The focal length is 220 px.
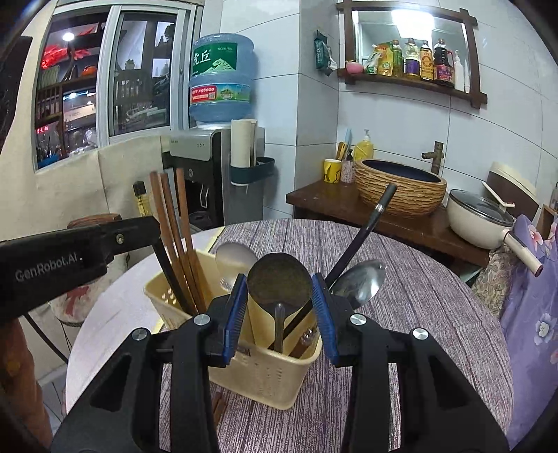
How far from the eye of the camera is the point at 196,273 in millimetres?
192

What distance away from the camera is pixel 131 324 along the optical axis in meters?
0.254

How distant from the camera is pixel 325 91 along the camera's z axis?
836 millimetres

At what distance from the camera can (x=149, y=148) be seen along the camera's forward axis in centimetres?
75.7

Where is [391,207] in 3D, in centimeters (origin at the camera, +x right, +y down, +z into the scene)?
(36.7, -5.8, 63.6)

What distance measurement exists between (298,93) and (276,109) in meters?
0.115

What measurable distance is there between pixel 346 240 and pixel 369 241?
6.3 cm

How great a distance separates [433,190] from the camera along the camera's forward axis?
1.816 feet

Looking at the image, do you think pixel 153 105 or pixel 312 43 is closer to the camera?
pixel 312 43

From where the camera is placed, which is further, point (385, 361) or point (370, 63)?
point (370, 63)

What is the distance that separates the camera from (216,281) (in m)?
0.198

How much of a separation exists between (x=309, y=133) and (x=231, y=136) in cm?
34.1

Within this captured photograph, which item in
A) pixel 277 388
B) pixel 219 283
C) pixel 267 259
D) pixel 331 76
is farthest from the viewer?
pixel 331 76

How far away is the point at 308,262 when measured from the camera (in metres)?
0.429

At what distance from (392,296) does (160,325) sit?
15.54 inches

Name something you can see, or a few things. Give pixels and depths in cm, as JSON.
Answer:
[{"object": "dark metal spoon", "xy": [279, 284], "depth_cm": 11.7}, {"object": "slanted black chopstick", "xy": [369, 223], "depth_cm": 14.2}, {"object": "shiny steel spoon", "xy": [362, 279], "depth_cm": 12.7}, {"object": "round worktop", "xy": [418, 296], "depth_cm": 32.9}, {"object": "pale spoon", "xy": [233, 256], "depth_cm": 15.3}]

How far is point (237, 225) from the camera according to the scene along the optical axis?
560 mm

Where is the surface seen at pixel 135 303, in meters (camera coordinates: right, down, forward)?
(-0.251, 0.137, 0.292)
